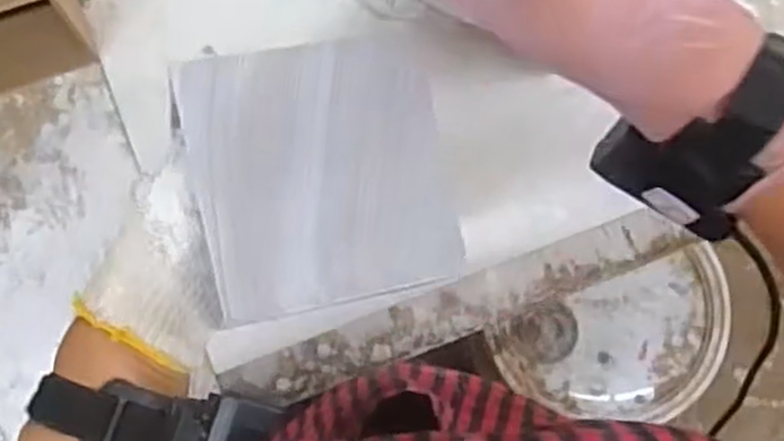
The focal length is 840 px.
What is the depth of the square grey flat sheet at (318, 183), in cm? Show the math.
Edge pixels: (290, 46), (347, 304)
Real span ≈ 11.2 cm
Apparent span = √((347 − 290)² + (304 − 46)²) = 264 px
Distance from the camera = focal length × real span ÷ apparent span = 840 × 11.2 ÷ 264 = 35.6 cm
